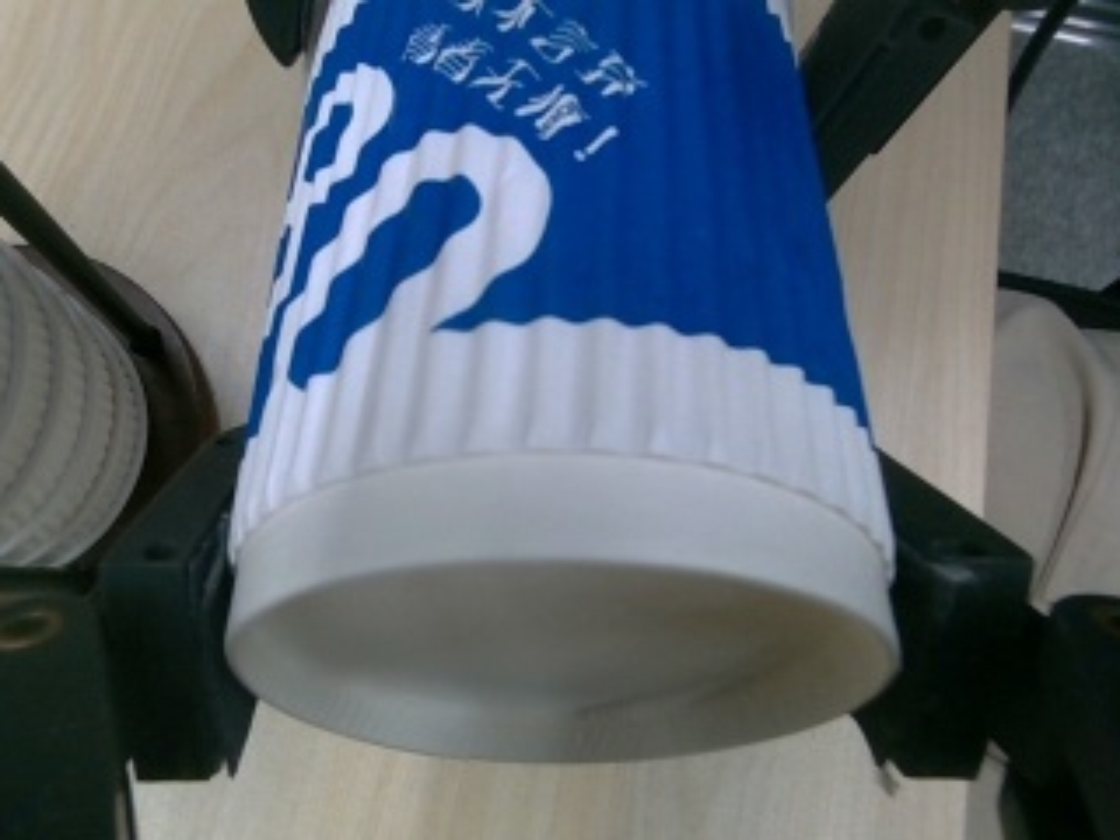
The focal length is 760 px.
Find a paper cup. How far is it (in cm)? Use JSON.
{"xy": [565, 537], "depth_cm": 5.1}
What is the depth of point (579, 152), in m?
0.063
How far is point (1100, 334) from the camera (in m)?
0.328
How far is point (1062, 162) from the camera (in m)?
1.033
